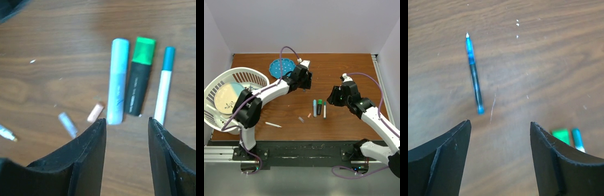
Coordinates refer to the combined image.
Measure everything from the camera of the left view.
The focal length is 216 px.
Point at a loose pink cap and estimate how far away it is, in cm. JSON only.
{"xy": [95, 112], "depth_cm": 32.1}
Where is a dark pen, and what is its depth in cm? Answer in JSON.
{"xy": [137, 92], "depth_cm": 28.7}
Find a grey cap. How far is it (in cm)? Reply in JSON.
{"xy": [67, 123], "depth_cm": 34.9}
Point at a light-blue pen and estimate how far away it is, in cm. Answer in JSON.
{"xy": [118, 88], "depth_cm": 29.4}
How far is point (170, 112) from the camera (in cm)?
28.6
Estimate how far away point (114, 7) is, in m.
0.303
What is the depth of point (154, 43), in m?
0.274
